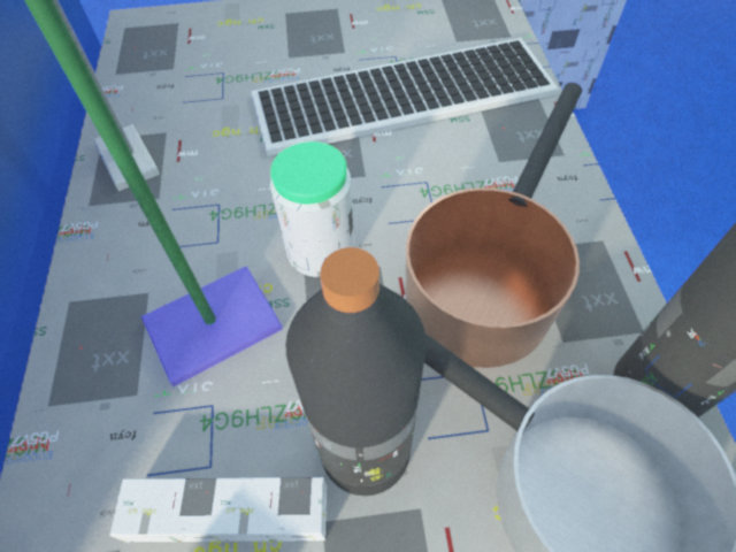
Query: Has the pot @ (495,261) got more than 100 cm of space between it and the camera? Answer yes or no.
Result: no
Query: How far does the camera sit from the bottle @ (358,373) in centimetres?
Result: about 30.8 cm
Query: Depth of the box @ (221,510) from the viewer in centimetres?
Result: about 47.5 cm
Query: Of pixel (408,383) and the jar @ (313,204), which is a longer way from the camera?
Result: the jar @ (313,204)
Query: camera distance: pixel (347,230) less than pixel (331,93)? Answer yes or no.
Result: yes
Query: What's the distance from my viewpoint to pixel (380,110) in centimetres?
Result: about 78.7 cm
Query: pixel (420,312) further from lens than pixel (77,5)
Answer yes or no.
Result: no
